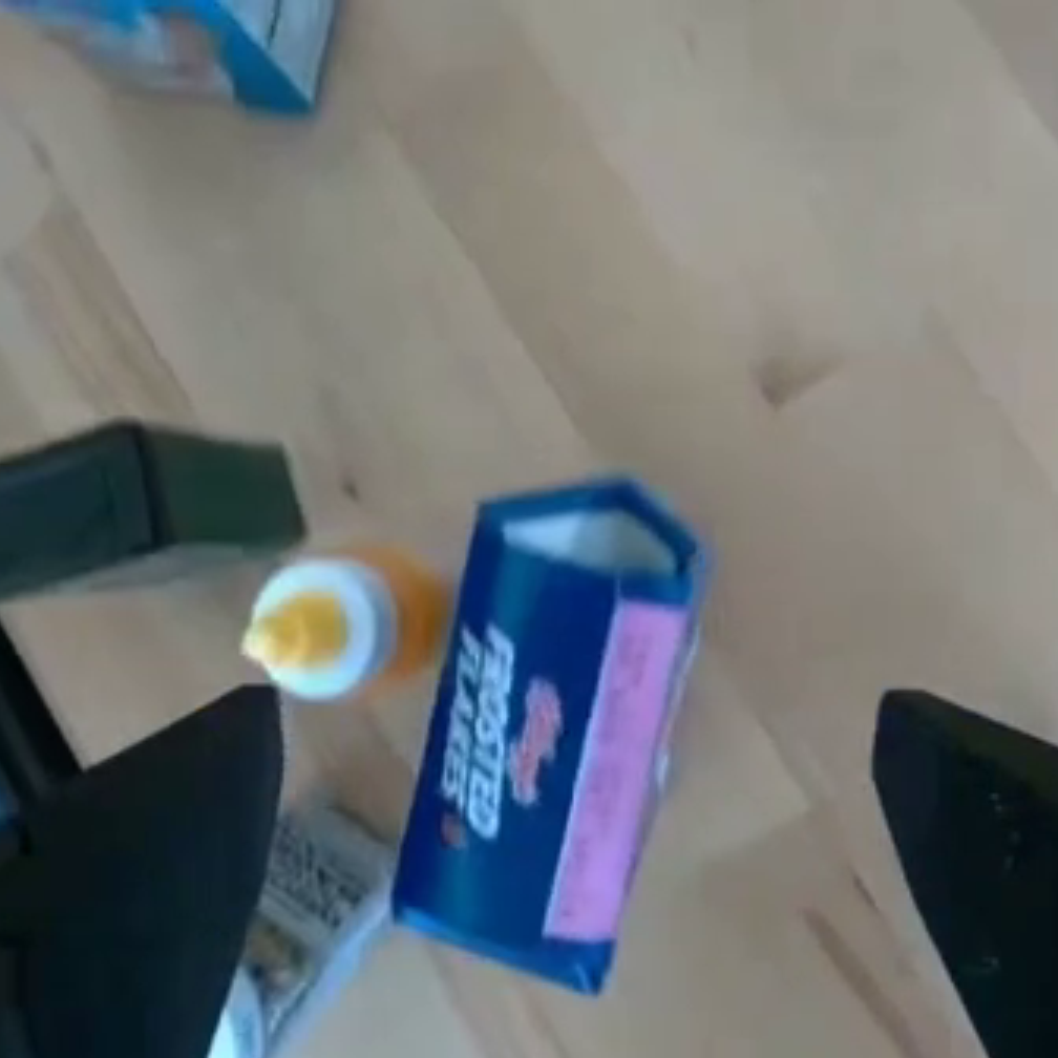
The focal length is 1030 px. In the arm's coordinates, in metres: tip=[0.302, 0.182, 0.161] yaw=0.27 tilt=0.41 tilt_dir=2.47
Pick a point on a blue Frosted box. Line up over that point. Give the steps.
Blue Frosted box: pixel (584, 577)
Spot straight below the gripper: (640, 673)
Gap right in the picture ≈ -0.009 m
Gap up in the picture ≈ 0.014 m
Picture right, in the arm's axes = (cos(yaw), sin(yaw)) = (cos(0.27), sin(0.27)) = (0.964, 0.267)
Picture up, in the arm's axes = (-sin(yaw), cos(yaw)) = (-0.267, 0.964)
Move = gap right × picture right + gap up × picture up = -0.009 × (0.964, 0.267) + 0.014 × (-0.267, 0.964) = (-0.012, 0.011) m
Target = tip + move = (0.302, 0.182) + (-0.012, 0.011) = (0.290, 0.193) m
Distance to move = √((-0.012)² + 0.011²) = 0.016 m
Lined up before moving (within 0.02 m)? 0.016 < 0.02, so yes
